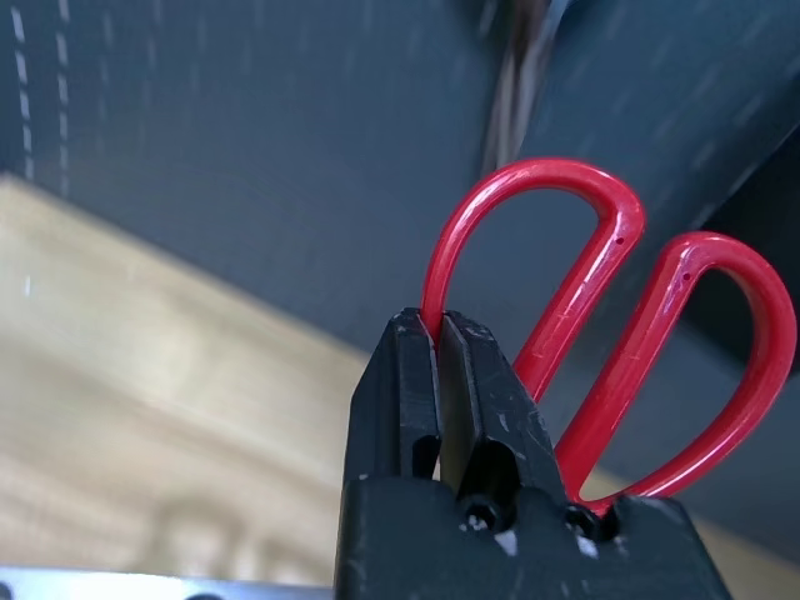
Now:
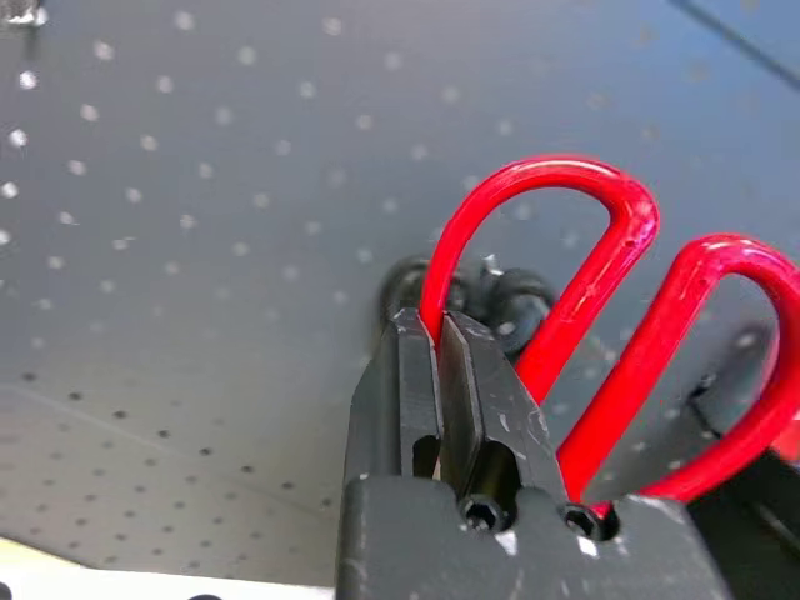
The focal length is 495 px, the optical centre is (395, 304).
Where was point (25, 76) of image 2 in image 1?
out of view
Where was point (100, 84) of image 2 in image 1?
out of view
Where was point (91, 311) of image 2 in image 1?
out of view
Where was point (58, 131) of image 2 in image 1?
out of view
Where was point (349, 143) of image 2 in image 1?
out of view
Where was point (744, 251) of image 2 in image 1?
moved
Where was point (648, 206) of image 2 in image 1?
moved
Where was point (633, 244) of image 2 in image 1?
moved
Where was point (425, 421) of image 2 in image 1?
on the gripper
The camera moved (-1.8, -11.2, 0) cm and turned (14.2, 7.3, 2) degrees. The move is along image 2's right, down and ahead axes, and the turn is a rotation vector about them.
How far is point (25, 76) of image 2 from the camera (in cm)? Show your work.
Same point in image 1: out of view, so can't triangulate
Depth by eye ≈ 18.6 cm
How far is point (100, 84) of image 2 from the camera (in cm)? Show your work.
Same point in image 1: out of view, so can't triangulate
Depth by eye ≈ 18.6 cm
